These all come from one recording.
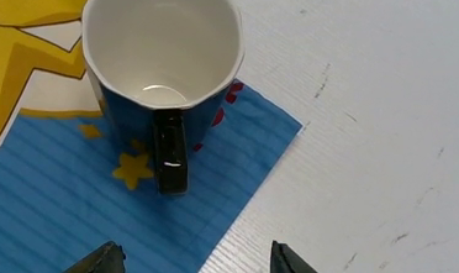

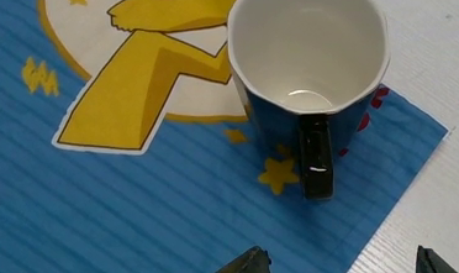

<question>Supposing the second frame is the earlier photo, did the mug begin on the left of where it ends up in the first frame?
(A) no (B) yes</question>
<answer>A</answer>
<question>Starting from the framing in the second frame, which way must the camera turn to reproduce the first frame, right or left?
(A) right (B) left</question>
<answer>A</answer>
